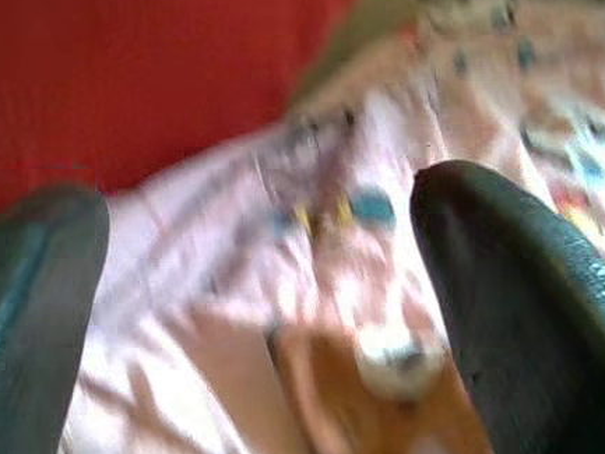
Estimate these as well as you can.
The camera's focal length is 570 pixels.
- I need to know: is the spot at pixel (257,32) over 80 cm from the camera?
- no
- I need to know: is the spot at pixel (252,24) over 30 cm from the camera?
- yes
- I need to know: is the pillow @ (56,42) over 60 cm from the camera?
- no
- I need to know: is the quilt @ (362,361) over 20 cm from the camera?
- yes
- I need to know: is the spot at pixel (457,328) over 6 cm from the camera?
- yes
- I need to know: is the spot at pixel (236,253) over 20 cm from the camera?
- yes
